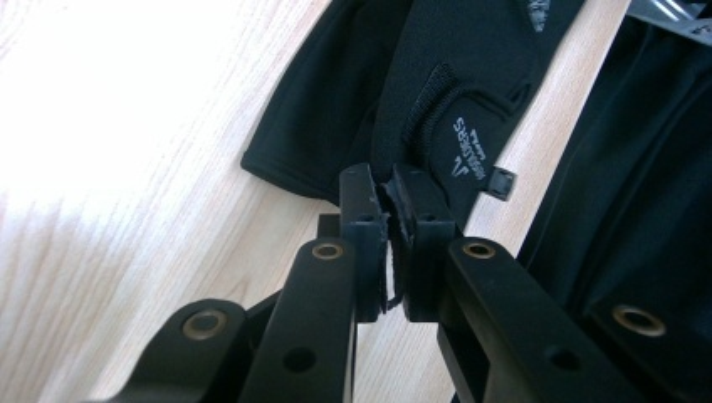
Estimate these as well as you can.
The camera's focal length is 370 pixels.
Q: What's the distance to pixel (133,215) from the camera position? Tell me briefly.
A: 165 mm, roughly.
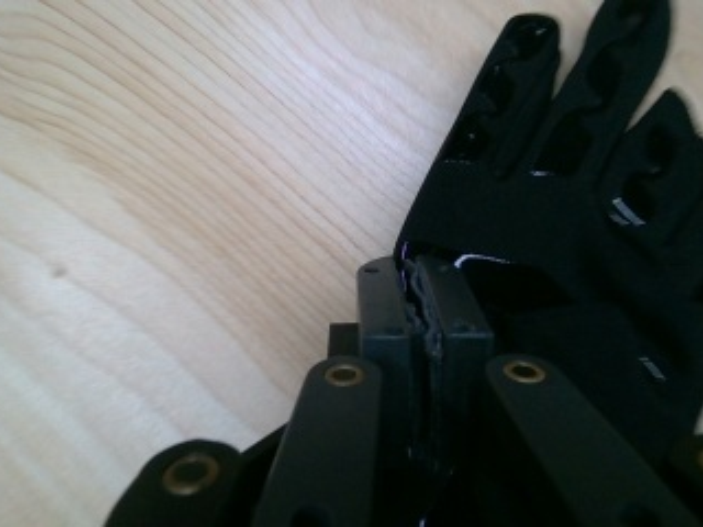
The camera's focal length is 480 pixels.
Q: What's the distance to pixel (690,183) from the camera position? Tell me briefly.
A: 116 mm, roughly.
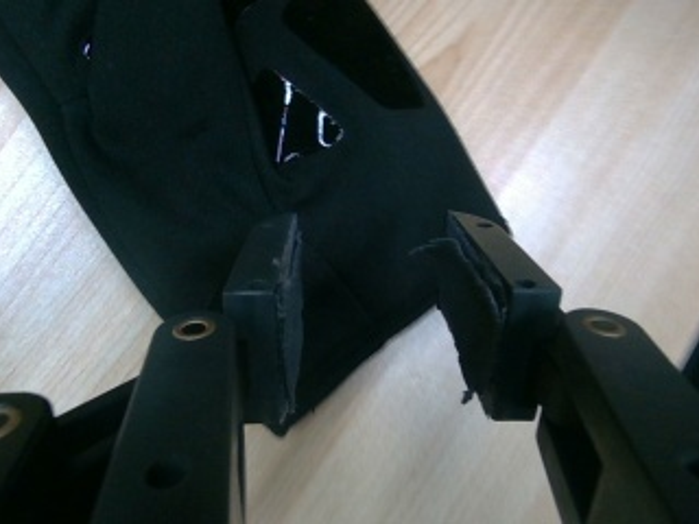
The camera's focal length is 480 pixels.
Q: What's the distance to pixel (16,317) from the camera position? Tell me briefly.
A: 126 mm, roughly.
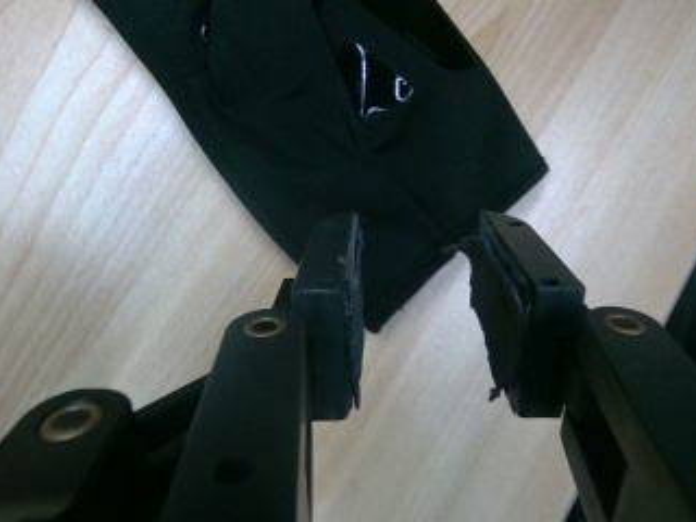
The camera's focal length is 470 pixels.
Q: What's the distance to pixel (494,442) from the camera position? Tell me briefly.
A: 169 mm, roughly.
